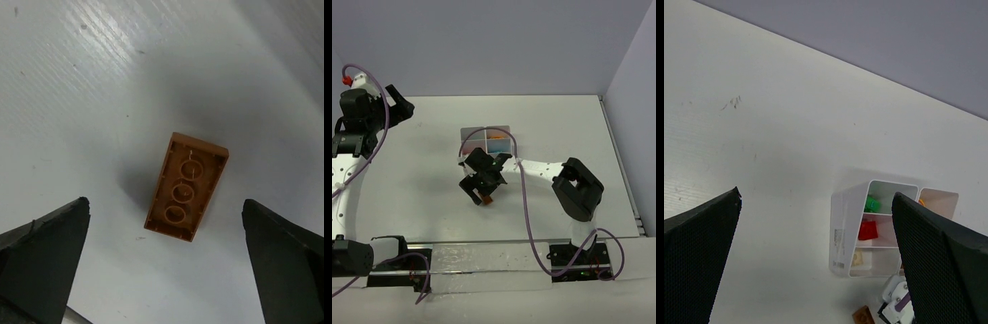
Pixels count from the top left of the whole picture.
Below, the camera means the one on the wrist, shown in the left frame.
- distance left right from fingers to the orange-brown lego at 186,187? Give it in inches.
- Looks like 0.5 in right.
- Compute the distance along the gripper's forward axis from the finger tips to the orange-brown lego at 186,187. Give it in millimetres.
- 16 mm more.
